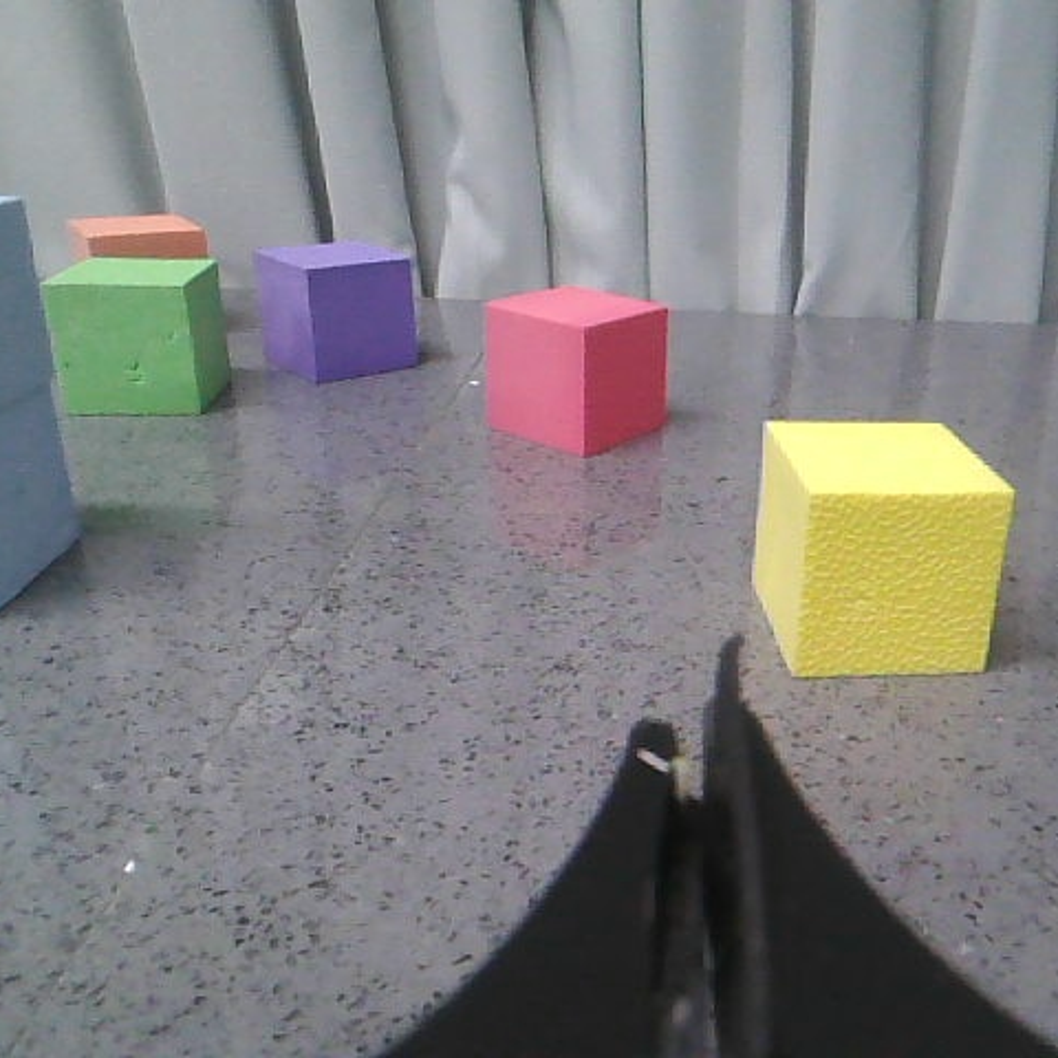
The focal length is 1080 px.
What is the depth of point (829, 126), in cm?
71.3
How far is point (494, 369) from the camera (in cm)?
50.0
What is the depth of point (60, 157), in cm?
73.6
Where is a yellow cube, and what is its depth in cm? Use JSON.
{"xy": [884, 519], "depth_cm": 30.2}
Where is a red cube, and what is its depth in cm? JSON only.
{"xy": [576, 358], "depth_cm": 46.7}
